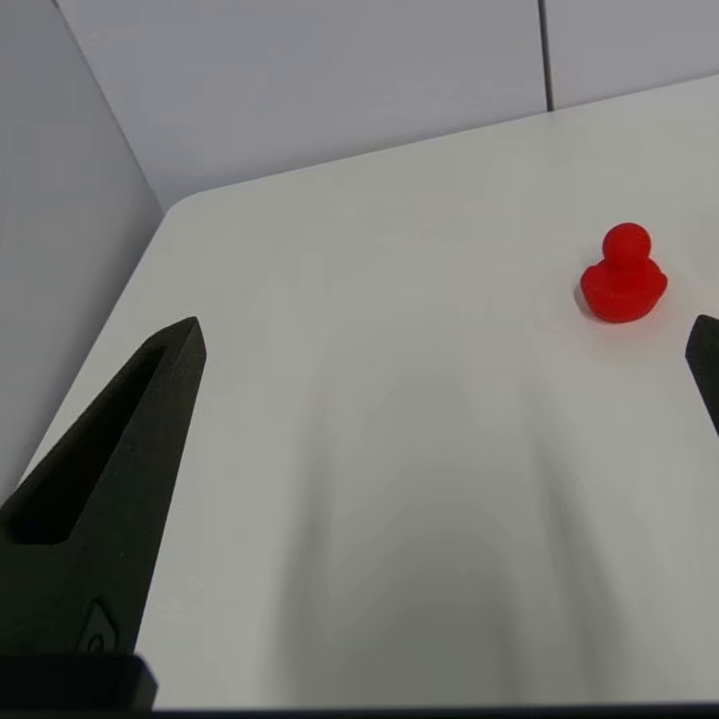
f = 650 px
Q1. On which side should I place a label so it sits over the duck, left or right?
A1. right

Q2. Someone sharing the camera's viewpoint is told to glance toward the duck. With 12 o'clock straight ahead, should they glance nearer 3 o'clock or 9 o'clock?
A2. 3 o'clock

